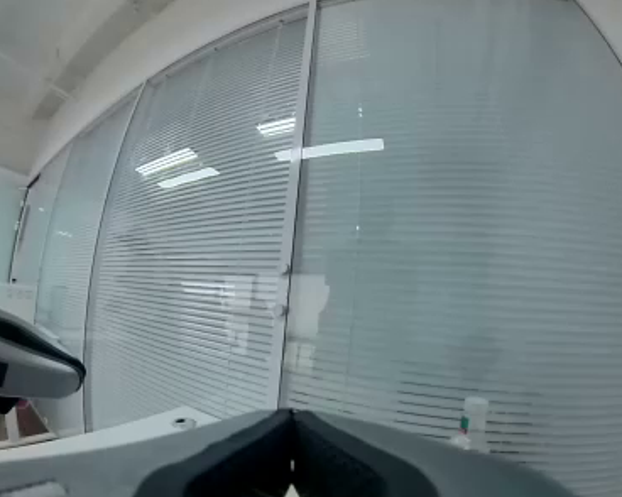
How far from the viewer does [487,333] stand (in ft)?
1.544

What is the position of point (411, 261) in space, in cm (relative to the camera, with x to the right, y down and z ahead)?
(22.9, 2.5, 56.9)

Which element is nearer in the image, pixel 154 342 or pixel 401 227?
pixel 401 227

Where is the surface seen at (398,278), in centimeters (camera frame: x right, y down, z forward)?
(19.9, 6.4, 57.0)

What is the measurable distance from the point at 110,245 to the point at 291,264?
94.9cm

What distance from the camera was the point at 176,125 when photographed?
1.043m

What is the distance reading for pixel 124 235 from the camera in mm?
967

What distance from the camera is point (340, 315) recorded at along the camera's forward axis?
59.0cm

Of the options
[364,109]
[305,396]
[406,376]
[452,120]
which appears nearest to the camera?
[406,376]

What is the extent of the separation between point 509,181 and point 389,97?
1.313 feet

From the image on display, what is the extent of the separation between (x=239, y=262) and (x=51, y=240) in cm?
179.5

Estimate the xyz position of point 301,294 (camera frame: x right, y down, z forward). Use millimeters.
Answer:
(-23, 117, 635)

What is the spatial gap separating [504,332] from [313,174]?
1.986 ft

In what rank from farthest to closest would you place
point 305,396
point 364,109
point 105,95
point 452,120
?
point 105,95 → point 364,109 → point 452,120 → point 305,396

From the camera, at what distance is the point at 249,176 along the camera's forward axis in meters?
0.797

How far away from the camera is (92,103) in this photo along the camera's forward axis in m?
1.662

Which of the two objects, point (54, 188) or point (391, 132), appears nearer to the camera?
point (391, 132)

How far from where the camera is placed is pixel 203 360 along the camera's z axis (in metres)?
0.678

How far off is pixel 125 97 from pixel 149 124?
58.8 centimetres

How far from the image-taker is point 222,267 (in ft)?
2.420

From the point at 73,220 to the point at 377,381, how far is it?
1867mm

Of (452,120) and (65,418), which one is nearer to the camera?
(452,120)

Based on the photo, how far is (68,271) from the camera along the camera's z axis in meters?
1.121
